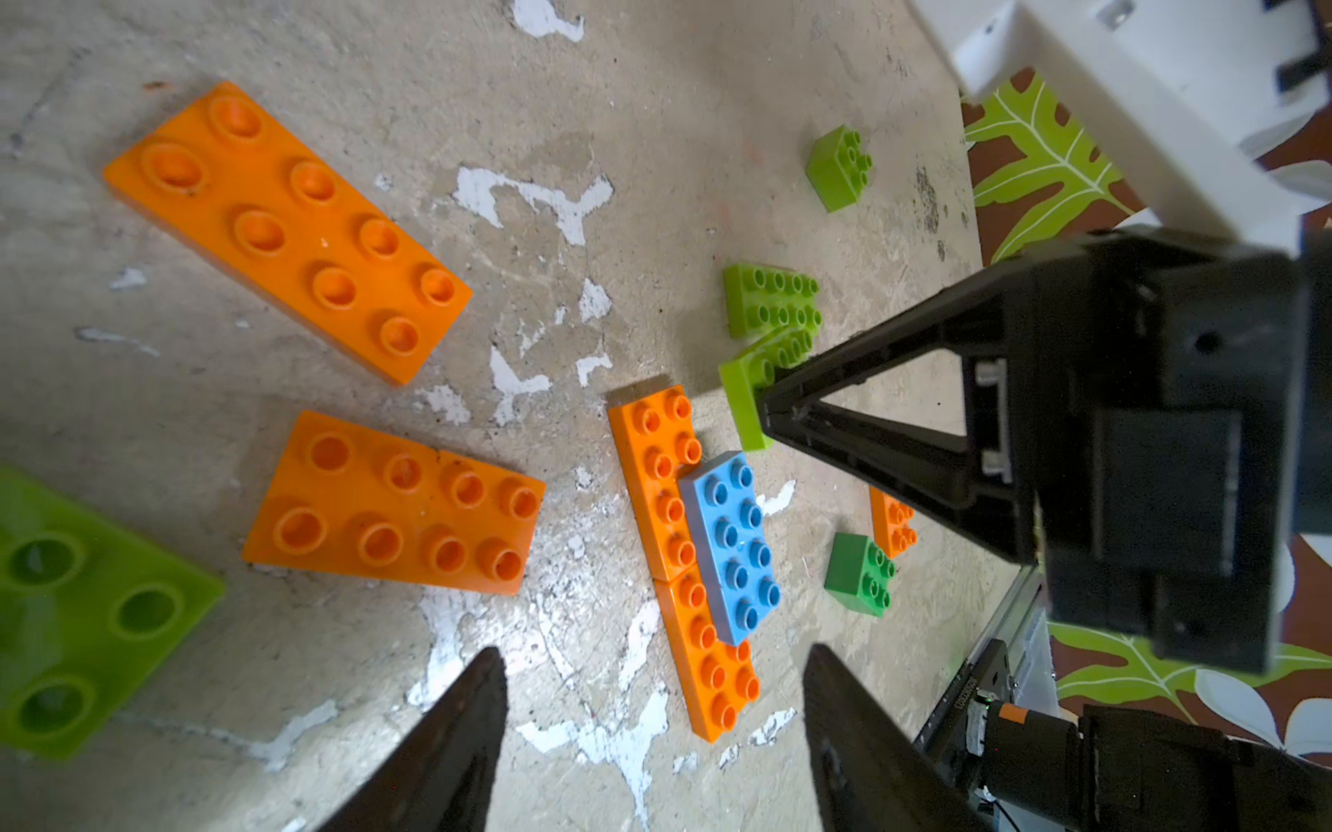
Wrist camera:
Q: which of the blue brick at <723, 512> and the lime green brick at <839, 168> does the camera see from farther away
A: Comparing the blue brick at <723, 512> with the lime green brick at <839, 168>, the object at greater depth is the lime green brick.
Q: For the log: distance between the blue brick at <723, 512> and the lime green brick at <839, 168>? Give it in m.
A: The Euclidean distance from the blue brick at <723, 512> to the lime green brick at <839, 168> measures 0.206 m.
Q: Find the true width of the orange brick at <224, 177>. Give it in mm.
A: To grasp the orange brick at <224, 177>, the gripper must open about 31 mm.
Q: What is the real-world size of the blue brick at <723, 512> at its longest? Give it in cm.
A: Lengthwise, the blue brick at <723, 512> comes in at around 6.6 cm.
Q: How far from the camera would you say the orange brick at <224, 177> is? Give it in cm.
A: Looking through the camera, the orange brick at <224, 177> is about 9.9 cm away.
